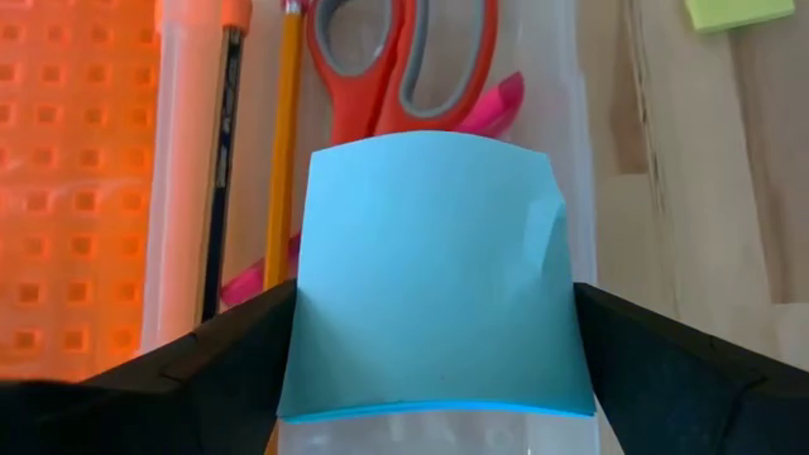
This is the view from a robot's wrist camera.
[request] Determine the 3D coordinates of the light-blue notepad in the camera frame, defined as x right, y down, z forward, and express them in mm.
[reply] (6, 20, 83)
[request] Taking the camera as the origin, where is the red-handled scissors? Express it as x, y, z in mm along x right, y down, z forward.
[reply] (-13, -51, 147)
